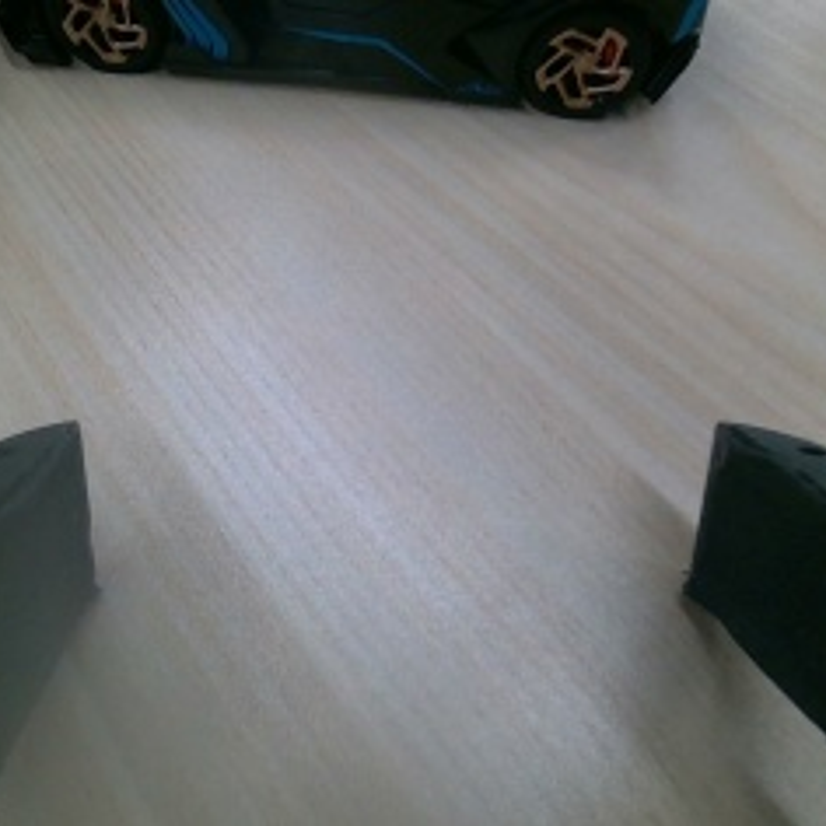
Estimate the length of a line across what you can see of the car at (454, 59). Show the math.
Real size ≈ 12.8 cm
Edge pixels: (29, 59), (691, 59)
Size in the image = 691 − 29 = 662 px
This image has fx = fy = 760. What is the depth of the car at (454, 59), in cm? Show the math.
Depth = focal length × real size ÷ size in the image = 760 × 12.8 ÷ 662 = 14.7 cm
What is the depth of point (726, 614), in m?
0.092
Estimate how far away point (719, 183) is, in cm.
13.8
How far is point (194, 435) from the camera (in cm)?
11.3
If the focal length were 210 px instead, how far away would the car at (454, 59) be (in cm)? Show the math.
Depth = focal length × real size ÷ size in the image = 210 × 12.8 ÷ 662 = 4.1 cm
